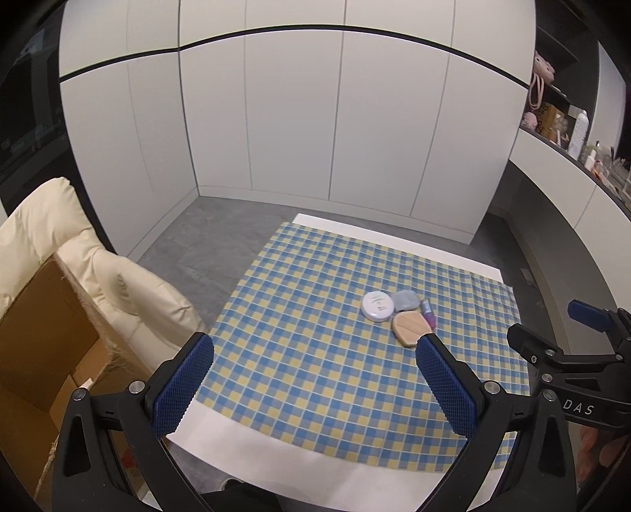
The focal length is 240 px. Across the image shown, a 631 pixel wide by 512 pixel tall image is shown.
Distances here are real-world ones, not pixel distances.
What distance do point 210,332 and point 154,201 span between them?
3.680 feet

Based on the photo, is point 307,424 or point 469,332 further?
point 469,332

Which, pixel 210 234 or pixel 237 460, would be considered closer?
pixel 237 460

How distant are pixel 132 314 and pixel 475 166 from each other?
56.58 inches

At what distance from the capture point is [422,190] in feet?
3.71

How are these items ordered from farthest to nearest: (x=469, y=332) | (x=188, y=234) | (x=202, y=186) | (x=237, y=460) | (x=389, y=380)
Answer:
1. (x=202, y=186)
2. (x=188, y=234)
3. (x=469, y=332)
4. (x=389, y=380)
5. (x=237, y=460)

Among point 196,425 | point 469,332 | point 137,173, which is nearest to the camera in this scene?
point 196,425

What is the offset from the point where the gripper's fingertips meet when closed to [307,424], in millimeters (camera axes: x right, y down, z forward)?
(-9, 173, 138)

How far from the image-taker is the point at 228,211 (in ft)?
4.47

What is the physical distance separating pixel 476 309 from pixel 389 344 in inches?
8.47

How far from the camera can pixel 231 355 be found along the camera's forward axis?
330mm

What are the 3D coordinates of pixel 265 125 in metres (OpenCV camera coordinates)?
(-0.247, -0.727, 1.074)

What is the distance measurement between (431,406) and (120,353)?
0.39 metres

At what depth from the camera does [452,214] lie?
1.18 m

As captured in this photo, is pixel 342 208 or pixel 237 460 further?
pixel 342 208

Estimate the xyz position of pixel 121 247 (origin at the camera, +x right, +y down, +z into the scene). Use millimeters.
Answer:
(-958, -94, 922)

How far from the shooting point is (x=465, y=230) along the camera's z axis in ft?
4.00

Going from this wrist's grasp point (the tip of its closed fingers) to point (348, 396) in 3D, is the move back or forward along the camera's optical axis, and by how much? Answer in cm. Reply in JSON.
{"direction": "forward", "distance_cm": 16.8}

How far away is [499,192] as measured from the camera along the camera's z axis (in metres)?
1.44

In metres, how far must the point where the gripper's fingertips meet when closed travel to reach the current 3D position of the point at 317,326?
0.25

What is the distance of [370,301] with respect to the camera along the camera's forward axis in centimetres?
39.4

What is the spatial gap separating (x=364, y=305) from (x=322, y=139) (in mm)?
974

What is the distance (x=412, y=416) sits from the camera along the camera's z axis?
273 millimetres

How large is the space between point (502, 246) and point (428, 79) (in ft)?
3.95

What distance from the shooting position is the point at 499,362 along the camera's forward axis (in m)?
0.32

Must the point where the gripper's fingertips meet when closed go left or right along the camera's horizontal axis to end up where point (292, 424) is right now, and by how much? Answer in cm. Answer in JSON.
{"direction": "left", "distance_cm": 2.8}

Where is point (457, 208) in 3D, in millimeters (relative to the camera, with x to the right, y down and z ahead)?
(793, -321, 1138)
